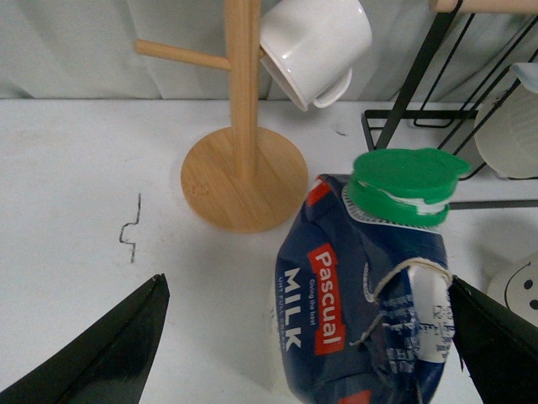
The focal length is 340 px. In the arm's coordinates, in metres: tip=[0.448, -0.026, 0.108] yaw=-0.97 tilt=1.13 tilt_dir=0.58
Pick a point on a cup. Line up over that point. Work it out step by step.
Cup: pixel (313, 39)
Going straight down, the gripper lands at: (276, 337)
Gap right in the picture ≈ 0.019 m
Gap up in the picture ≈ 0.171 m
Picture right, in the arm's axes = (cos(yaw), sin(yaw)) = (cos(-0.97), sin(-0.97)) = (0.565, -0.825)
Picture up, in the arm's axes = (-sin(yaw), cos(yaw)) = (0.825, 0.565)
Move = gap right × picture right + gap up × picture up = 0.019 × (0.565, -0.825) + 0.171 × (0.825, 0.565) = (0.152, 0.081) m
New position = tip + move = (0.448, -0.026) + (0.152, 0.081) = (0.600, 0.055) m
Distance to move = √(0.152² + 0.081²) = 0.172 m
Lined up before the move (within 0.02 m)? 0.172 ≥ 0.02, so no
